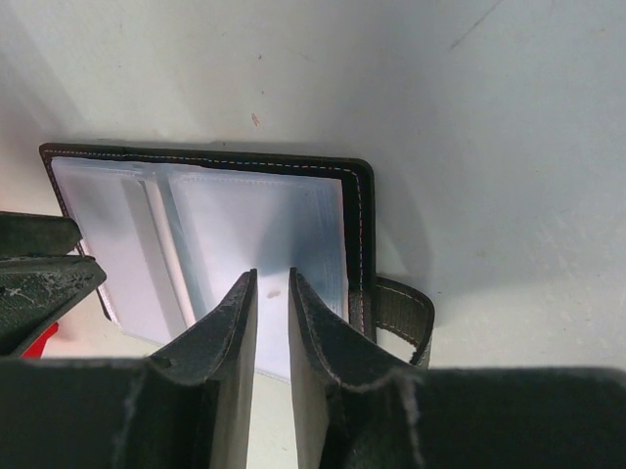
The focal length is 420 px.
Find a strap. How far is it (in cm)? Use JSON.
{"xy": [403, 307], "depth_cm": 13.8}
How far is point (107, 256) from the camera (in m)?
0.21
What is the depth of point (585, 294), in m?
0.11
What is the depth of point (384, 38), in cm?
10.4
